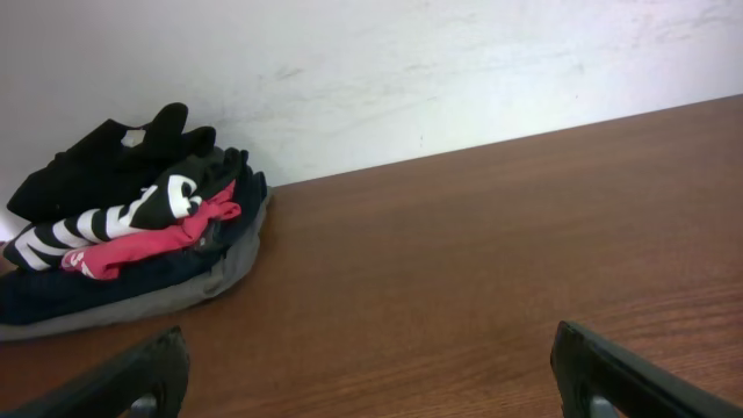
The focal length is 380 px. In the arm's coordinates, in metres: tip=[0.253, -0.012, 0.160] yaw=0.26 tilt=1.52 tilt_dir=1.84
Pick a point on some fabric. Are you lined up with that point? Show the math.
Fabric: pixel (42, 295)
Spot straight below the gripper: below the picture
Gap right in the picture ≈ -0.362 m
Gap up in the picture ≈ 0.222 m
Picture right, in the arm's axes = (cos(yaw), sin(yaw)) = (cos(0.26), sin(0.26)) = (0.966, 0.257)
Picture up, in the arm's axes = (-sin(yaw), cos(yaw)) = (-0.257, 0.966)
Move = gap right * picture right + gap up * picture up = -0.362 * (0.966, 0.257) + 0.222 * (-0.257, 0.966) = (-0.407, 0.121) m
Target = tip + move = (0.253, -0.012) + (-0.407, 0.121) = (-0.154, 0.109) m
Length of the move = sqrt((-0.407)^2 + 0.121^2) = 0.425 m
Lined up (within 0.02 m)? 0.425 >= 0.02, so no
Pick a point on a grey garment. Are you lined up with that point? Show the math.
Grey garment: pixel (179, 296)
Spot straight below the gripper: below the picture
Gap right in the picture ≈ -0.220 m
Gap up in the picture ≈ 0.218 m
Picture right, in the arm's axes = (cos(yaw), sin(yaw)) = (cos(0.26), sin(0.26)) = (0.966, 0.257)
Picture up, in the arm's axes = (-sin(yaw), cos(yaw)) = (-0.257, 0.966)
Move = gap right * picture right + gap up * picture up = -0.220 * (0.966, 0.257) + 0.218 * (-0.257, 0.966) = (-0.269, 0.154) m
Target = tip + move = (0.253, -0.012) + (-0.269, 0.154) = (-0.016, 0.142) m
Length of the move = sqrt((-0.269)^2 + 0.154^2) = 0.310 m
Lined up (within 0.02 m)? 0.310 >= 0.02, so no
